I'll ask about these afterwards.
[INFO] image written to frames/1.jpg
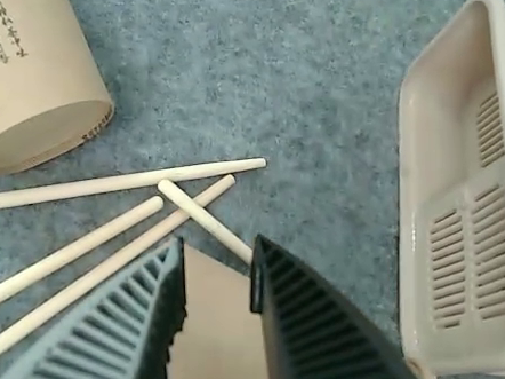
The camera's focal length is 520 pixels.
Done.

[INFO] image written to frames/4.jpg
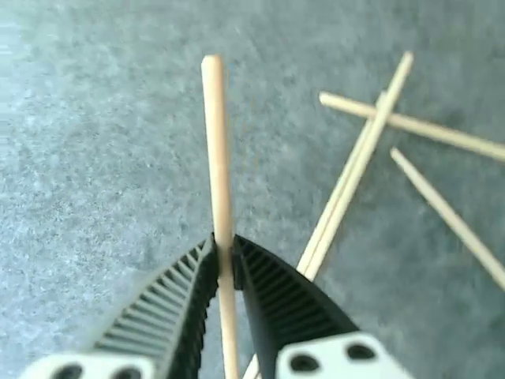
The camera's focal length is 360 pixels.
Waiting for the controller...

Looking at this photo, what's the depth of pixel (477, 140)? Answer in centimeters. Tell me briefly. 17.6 cm or so.
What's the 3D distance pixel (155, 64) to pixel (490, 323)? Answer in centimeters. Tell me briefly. Roughly 21.8 cm.
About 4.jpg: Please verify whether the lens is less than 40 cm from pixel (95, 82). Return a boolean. true
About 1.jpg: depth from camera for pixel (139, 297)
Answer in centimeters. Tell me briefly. That's 10.8 cm.
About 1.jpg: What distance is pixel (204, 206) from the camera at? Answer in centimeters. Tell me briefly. I'd estimate 19.9 cm.
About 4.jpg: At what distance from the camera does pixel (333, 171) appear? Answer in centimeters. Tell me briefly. It's about 18.4 cm away.
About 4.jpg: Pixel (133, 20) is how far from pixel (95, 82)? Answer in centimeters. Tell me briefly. Roughly 3.9 cm in a straight line.
